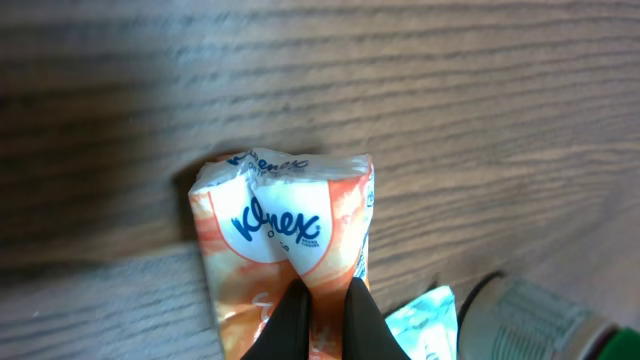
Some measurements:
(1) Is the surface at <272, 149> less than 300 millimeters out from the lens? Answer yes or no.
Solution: yes
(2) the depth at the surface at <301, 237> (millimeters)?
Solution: 81 millimeters
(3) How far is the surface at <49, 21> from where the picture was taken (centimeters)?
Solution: 7 centimeters
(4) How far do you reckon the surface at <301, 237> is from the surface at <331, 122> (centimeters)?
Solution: 5 centimeters
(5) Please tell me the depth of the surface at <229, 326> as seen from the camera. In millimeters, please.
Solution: 102 millimeters
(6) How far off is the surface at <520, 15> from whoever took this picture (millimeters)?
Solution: 162 millimeters
